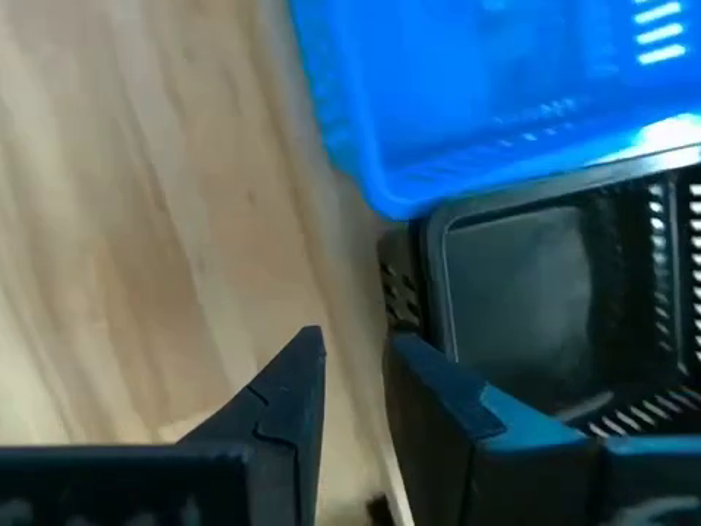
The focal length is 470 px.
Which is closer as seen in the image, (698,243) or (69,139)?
(69,139)

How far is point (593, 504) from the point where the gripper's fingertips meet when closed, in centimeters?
7.0

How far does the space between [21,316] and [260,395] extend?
14.5 centimetres

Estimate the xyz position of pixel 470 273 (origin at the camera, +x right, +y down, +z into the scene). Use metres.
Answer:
(0.058, 0.005, 0.237)

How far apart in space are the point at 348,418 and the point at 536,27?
0.647 ft

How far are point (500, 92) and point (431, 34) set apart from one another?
41 mm

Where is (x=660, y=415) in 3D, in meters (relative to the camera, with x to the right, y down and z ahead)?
(0.164, 0.081, 0.265)

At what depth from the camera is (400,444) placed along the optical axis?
0.09 m

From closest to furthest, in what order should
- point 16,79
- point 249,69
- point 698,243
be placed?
point 16,79, point 249,69, point 698,243

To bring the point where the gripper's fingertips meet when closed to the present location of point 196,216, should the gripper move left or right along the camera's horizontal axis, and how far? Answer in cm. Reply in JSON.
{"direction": "left", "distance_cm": 6.4}

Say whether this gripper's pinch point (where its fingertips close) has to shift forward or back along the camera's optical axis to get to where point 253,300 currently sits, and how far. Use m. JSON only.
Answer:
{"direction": "forward", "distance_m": 0.090}

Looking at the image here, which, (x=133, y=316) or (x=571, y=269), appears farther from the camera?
(x=571, y=269)

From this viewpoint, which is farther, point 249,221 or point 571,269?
point 571,269

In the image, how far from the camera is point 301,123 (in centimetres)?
19.9

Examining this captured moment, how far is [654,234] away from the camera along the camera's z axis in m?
0.26

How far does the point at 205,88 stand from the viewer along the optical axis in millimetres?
182

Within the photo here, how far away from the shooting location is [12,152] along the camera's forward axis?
0.16 m

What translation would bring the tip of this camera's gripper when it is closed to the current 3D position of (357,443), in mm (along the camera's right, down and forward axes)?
(1, 68, 118)

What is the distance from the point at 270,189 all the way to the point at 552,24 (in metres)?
0.14

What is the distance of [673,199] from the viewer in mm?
258

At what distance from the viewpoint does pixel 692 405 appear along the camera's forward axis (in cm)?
26.7

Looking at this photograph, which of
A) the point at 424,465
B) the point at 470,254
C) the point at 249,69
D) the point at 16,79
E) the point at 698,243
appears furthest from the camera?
the point at 698,243

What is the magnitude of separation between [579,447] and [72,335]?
0.596 feet

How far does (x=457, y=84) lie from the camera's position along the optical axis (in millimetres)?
218

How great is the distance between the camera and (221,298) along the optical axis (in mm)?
194

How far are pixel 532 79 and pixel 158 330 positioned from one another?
197 mm

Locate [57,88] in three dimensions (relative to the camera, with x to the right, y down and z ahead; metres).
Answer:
(-0.106, -0.063, 0.162)
